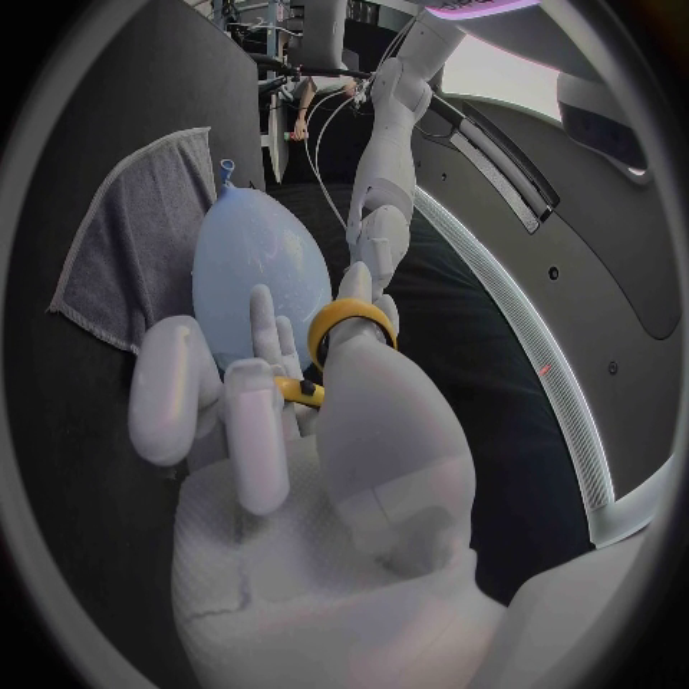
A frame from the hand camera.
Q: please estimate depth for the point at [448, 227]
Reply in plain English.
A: Estimated at 168.5 cm.
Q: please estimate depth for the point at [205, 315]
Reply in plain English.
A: Estimated at 16.0 cm.
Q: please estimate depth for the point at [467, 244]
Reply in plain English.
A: Estimated at 149.4 cm.
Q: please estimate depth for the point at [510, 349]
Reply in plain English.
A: Estimated at 106.1 cm.
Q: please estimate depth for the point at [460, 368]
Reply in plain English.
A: Estimated at 94.9 cm.
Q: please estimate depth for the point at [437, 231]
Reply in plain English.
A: Estimated at 186.1 cm.
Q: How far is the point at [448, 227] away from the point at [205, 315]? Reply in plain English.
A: roughly 219.1 cm
